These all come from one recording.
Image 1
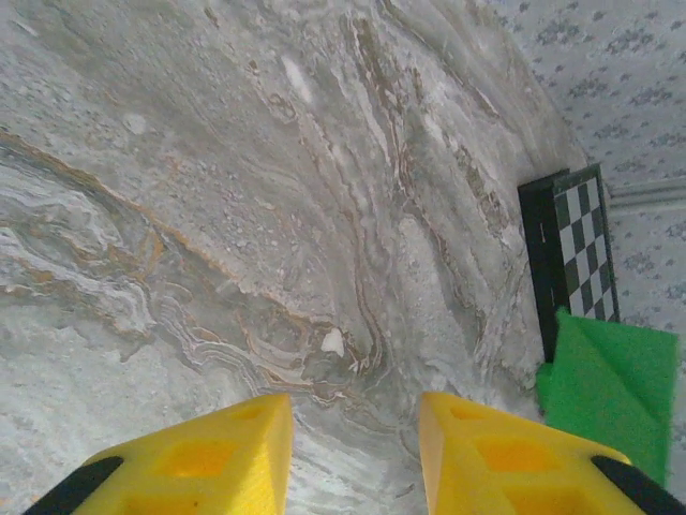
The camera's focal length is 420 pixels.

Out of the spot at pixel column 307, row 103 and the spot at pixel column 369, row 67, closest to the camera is the spot at pixel column 307, row 103.
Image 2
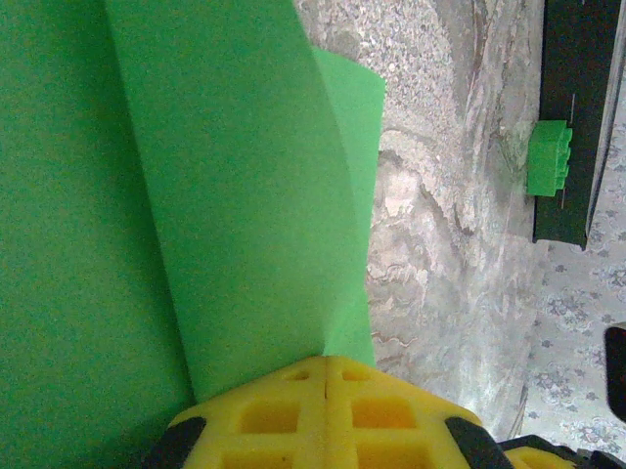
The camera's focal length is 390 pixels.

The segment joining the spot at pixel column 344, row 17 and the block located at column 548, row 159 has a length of 251 mm.
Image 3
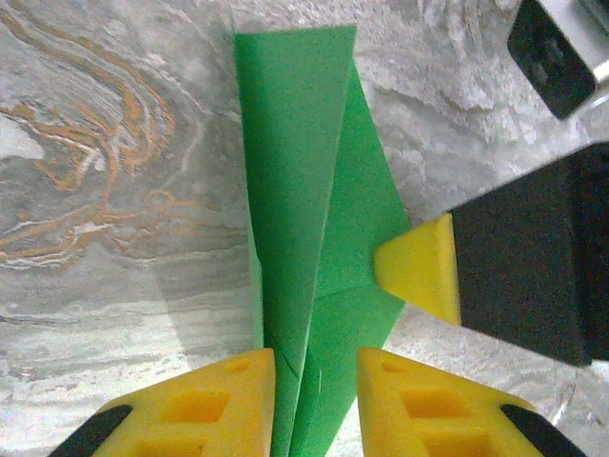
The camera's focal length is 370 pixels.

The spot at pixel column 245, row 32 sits 148 mm from the camera.
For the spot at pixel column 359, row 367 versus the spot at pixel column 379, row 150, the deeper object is the spot at pixel column 379, row 150.
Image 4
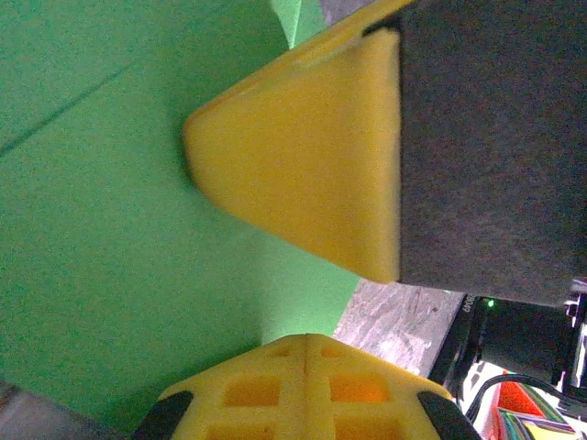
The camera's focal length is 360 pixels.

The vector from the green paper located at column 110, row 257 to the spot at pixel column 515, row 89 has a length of 64 mm.
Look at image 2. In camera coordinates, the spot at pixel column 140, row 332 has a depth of 58 mm.
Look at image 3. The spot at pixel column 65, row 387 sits 123 mm from the camera.
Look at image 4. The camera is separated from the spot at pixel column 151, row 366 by 70 mm.
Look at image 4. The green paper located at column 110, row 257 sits 60 mm from the camera.
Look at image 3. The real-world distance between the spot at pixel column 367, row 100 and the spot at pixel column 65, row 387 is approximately 164 mm.
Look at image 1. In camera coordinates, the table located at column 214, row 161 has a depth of 238 mm.
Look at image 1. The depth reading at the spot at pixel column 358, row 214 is 316 mm.
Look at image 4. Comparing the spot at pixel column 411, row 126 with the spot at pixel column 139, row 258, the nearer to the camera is the spot at pixel column 411, row 126.
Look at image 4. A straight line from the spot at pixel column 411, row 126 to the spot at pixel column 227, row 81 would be 44 mm long.
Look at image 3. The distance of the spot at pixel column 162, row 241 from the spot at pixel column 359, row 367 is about 86 mm.
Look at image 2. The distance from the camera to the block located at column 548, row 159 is 278 mm.
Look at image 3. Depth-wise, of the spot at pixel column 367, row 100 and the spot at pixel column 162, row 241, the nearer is the spot at pixel column 162, row 241.
